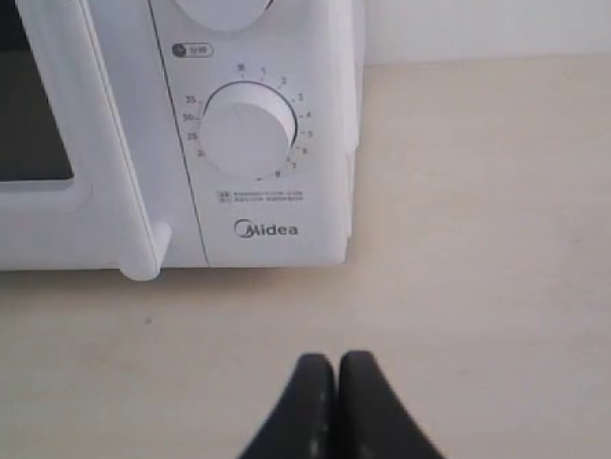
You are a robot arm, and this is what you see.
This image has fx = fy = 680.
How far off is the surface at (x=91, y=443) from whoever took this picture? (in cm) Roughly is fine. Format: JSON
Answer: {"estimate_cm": 33}
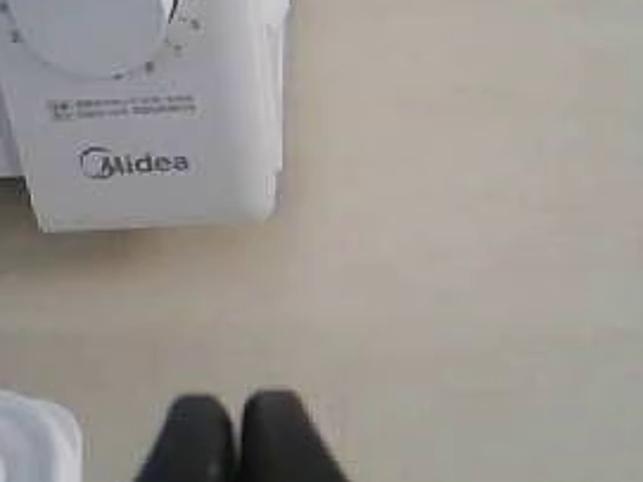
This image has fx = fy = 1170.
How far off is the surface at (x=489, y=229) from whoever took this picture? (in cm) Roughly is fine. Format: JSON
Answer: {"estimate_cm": 40}
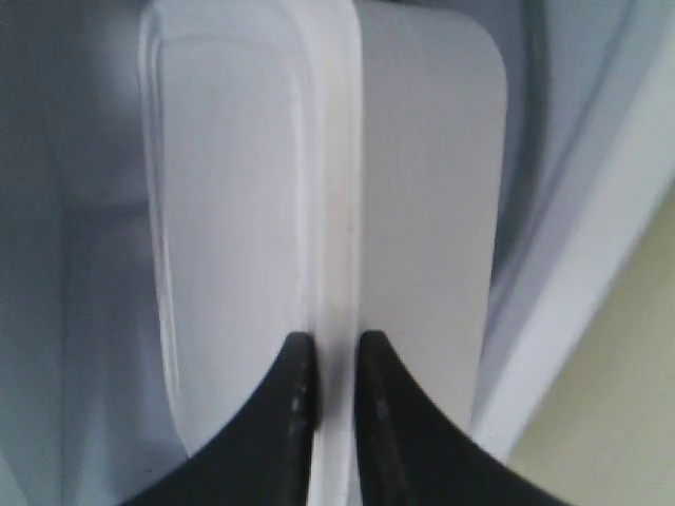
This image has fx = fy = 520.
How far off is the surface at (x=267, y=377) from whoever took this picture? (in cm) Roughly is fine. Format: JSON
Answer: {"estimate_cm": 9}
